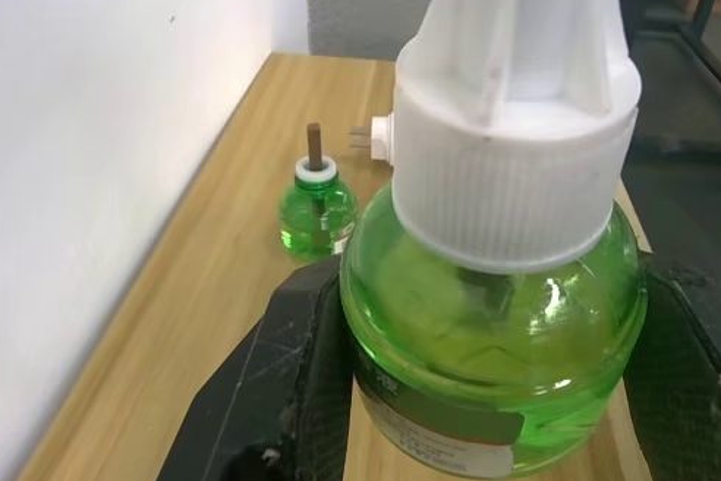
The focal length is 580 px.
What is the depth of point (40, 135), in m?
0.23
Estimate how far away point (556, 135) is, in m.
0.06
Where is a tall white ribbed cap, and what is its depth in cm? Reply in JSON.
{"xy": [518, 81], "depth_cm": 5.6}
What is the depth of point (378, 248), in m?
0.07
